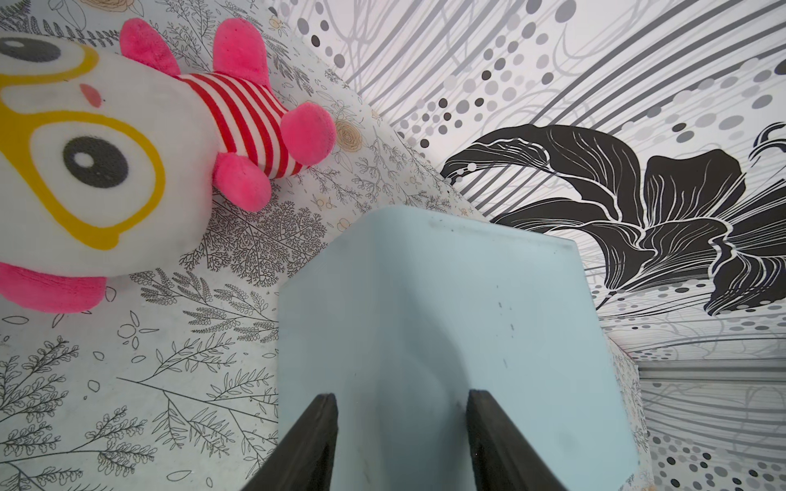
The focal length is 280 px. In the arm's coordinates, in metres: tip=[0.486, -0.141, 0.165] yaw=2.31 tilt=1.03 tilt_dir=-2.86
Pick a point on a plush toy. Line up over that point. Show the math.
Plush toy: at (124, 138)
Where the gripper would land: (398, 403)
Gap right in the image ~ -0.109 m
Gap up in the image ~ 0.108 m
Image right, in the arm's axes = (cos(yaw), sin(yaw)) = (cos(2.31), sin(2.31)) = (-0.674, 0.739)
Image up, in the arm's axes = (-sin(yaw), cos(yaw)) = (-0.739, -0.674)
Move = gap right * image right + gap up * image up = -0.109 * (-0.674, 0.739) + 0.108 * (-0.739, -0.674) = (-0.006, -0.153) m
Target = tip + move = (0.486, -0.141) + (-0.006, -0.153) = (0.480, -0.294) m
Distance to move = sqrt((-0.006)**2 + (-0.153)**2) = 0.153 m
Lined up already (within 0.02 m)? 0.153 >= 0.02, so no
